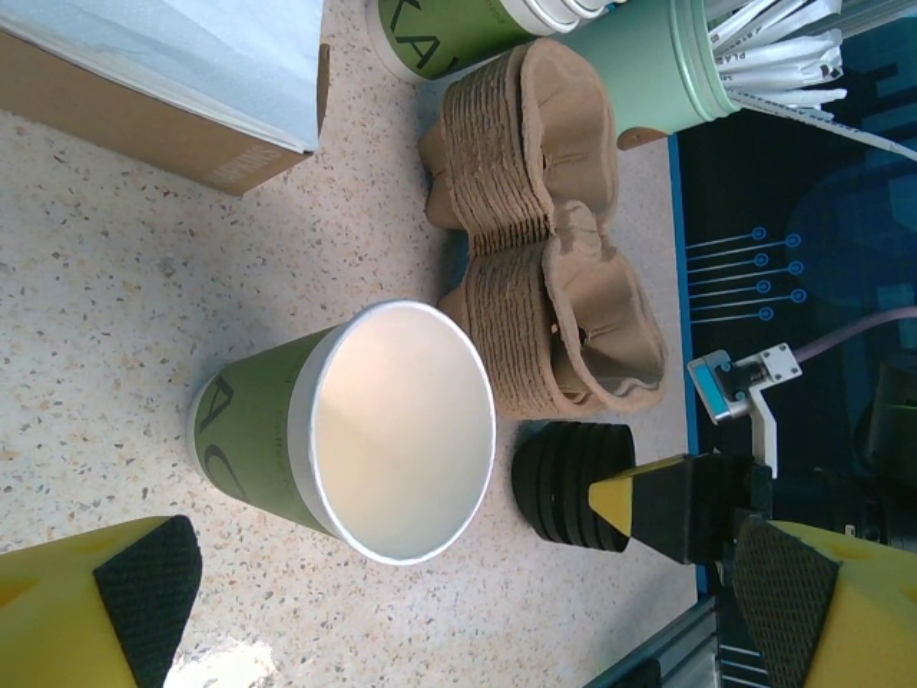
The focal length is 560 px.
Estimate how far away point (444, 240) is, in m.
0.381
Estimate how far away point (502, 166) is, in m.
0.300
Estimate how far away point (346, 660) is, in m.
0.286
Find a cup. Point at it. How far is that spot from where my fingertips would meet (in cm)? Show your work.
Where the fingertips would meet: pixel (465, 548), depth ≈ 9.3 cm
Cup: pixel (351, 430), depth ≈ 24.3 cm
Ahead = object depth − fingertip depth = 24.3 − 9.3 = 15.0 cm
Right of the fingertips ≈ -4.8 cm
Down from the fingertips ≈ 0.4 cm
Straight-line distance = √(ahead² + right² + down²) = √(15.0² + (-4.8)² + 0.4²) = 15.8 cm
